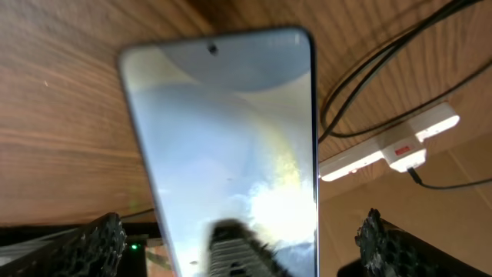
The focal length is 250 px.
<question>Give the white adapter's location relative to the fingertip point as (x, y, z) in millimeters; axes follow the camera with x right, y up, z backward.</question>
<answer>[209, 24, -252]</answer>
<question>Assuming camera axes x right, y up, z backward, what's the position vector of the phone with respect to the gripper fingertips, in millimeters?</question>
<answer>[-8, 52, 4]</answer>
